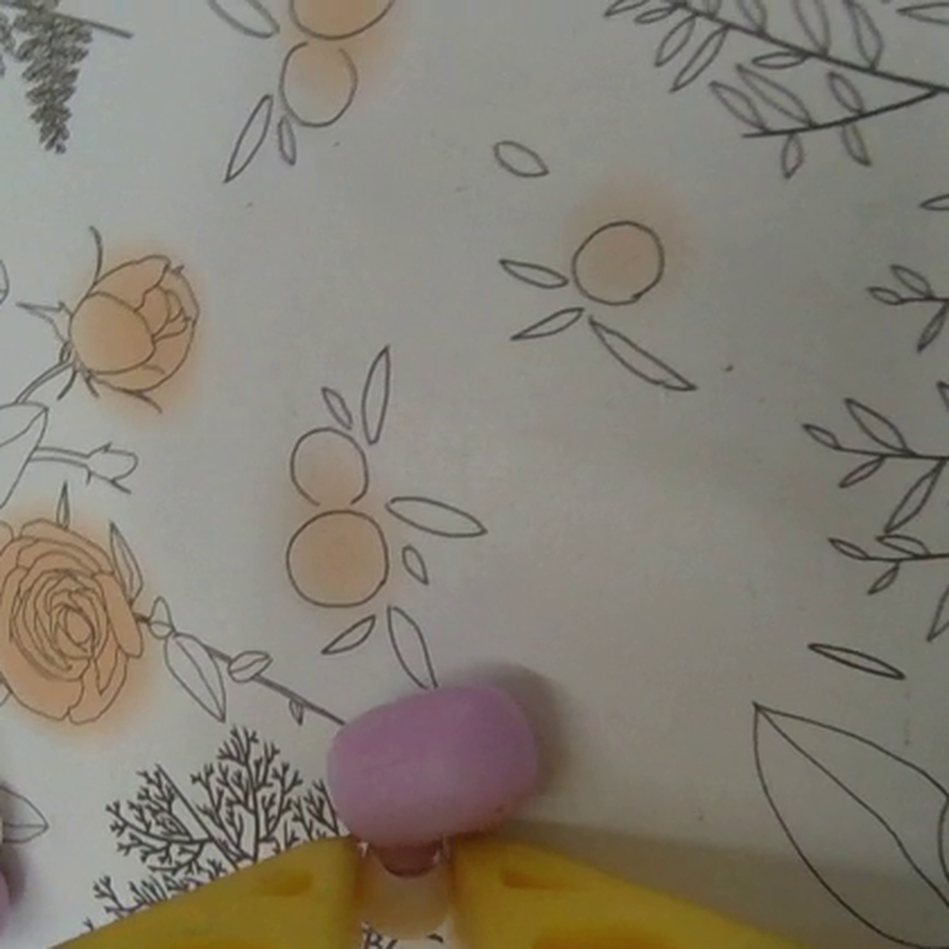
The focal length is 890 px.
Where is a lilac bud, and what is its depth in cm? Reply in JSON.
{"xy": [437, 762], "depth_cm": 8.7}
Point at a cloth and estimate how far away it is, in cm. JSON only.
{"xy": [751, 455], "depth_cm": 8.1}
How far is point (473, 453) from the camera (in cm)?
9.2
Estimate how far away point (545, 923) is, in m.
0.072
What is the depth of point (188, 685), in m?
0.108
